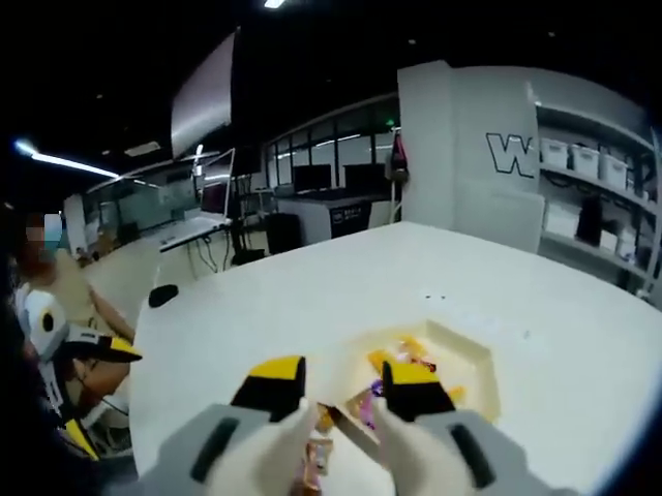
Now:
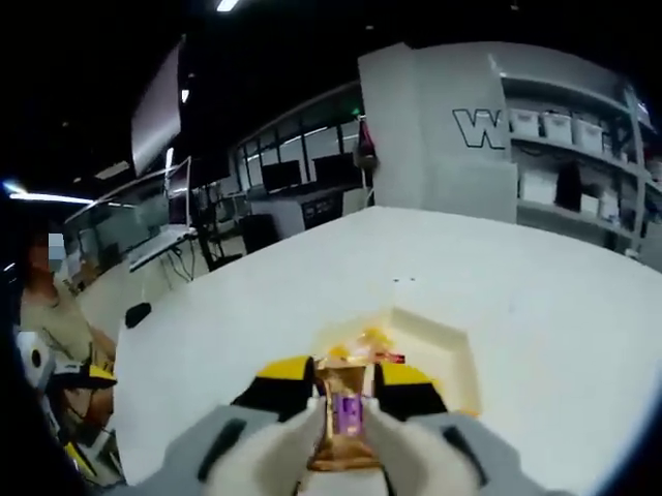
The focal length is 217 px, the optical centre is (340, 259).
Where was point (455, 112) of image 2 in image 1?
[489, 135]
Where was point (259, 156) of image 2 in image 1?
[290, 155]
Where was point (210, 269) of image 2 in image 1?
[235, 261]
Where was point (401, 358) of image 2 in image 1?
[433, 366]
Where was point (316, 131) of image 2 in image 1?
[349, 138]
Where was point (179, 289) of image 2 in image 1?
[205, 278]
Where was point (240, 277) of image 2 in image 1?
[273, 273]
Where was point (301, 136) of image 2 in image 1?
[334, 141]
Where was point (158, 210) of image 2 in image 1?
[183, 194]
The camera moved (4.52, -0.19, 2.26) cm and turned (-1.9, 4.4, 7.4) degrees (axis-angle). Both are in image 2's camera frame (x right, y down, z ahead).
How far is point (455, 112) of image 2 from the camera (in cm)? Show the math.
In image 1: (489, 135)
Lens distortion: too large to triangulate
Depth by eye: about 169.7 cm
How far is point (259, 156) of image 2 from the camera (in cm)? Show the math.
In image 1: (290, 155)
Lens distortion: too large to triangulate
Depth by eye: about 441.6 cm
